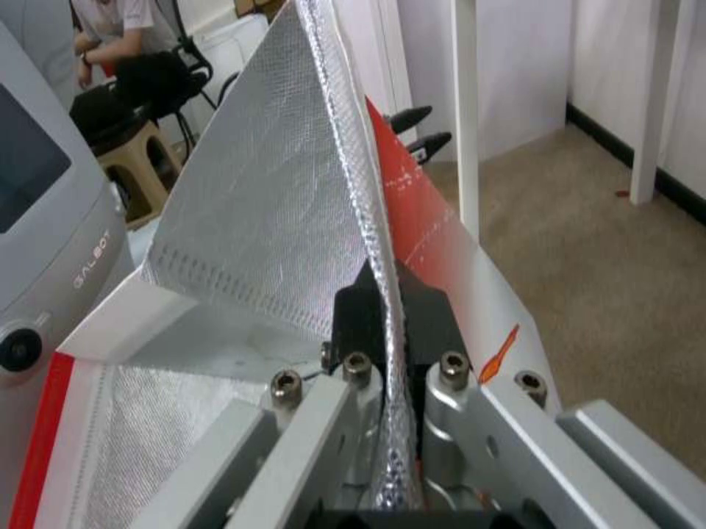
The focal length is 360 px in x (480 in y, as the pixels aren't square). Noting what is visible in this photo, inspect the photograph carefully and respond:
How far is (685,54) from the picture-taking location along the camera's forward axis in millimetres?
888

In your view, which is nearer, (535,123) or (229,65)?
(535,123)

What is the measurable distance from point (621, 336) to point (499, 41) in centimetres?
84.4

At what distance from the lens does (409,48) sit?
1.303 m

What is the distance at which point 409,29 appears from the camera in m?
1.269

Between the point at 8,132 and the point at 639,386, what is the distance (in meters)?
1.028

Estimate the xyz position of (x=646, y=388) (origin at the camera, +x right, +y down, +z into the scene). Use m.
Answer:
(0.618, 0.197, 0.754)

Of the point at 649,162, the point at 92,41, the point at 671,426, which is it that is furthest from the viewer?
the point at 92,41

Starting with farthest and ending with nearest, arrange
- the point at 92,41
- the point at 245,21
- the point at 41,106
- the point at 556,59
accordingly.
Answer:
the point at 245,21
the point at 92,41
the point at 556,59
the point at 41,106

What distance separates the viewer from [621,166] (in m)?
1.188

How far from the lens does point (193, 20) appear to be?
9.464ft

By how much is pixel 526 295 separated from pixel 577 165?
520mm

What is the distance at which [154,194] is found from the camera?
159.7 cm

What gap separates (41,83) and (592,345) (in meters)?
1.029

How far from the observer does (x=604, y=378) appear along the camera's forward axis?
0.794m

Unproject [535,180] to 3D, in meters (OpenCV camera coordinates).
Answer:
(0.653, -0.234, 1.291)

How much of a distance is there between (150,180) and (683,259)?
1.912 metres

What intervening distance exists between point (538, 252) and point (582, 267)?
0.121 meters

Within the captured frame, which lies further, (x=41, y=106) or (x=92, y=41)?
(x=92, y=41)

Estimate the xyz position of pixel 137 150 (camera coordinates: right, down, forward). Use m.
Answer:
(-0.959, -0.377, 1.532)

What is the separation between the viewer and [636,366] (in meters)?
0.788

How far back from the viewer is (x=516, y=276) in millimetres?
1057

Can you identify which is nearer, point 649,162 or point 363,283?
point 363,283
